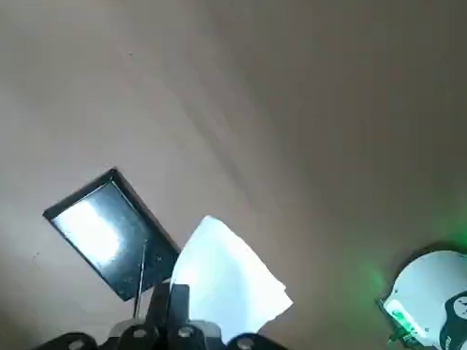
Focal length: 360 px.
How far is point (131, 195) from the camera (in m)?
0.547
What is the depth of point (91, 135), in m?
0.509
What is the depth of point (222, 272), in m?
0.172
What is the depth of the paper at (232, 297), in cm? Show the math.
Real size ≈ 5.5 cm
Opposite edges: (185, 245), (260, 327)
Size in the image = √((260 − 185)² + (327 − 245)²) = 111 px
Distance = focal length × real size ÷ size in the image = 360 × 5.5 ÷ 111 = 17.8 cm
